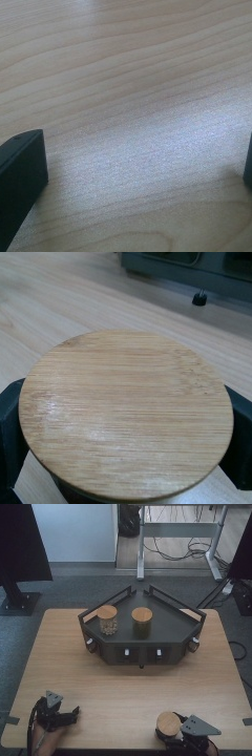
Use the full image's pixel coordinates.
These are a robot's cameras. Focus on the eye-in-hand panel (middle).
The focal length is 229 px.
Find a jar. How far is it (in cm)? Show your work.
Location: (126, 414)
Endpoints: (19, 415), (232, 415)
Size in pixels = 232 − 19 = 213 px
True size ≈ 6.4 cm
Depth = focal length × true size ÷ size in pixels = 229 × 6.4 ÷ 213 = 6.9 cm
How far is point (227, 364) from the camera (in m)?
0.21
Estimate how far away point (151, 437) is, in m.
0.06
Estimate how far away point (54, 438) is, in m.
0.06
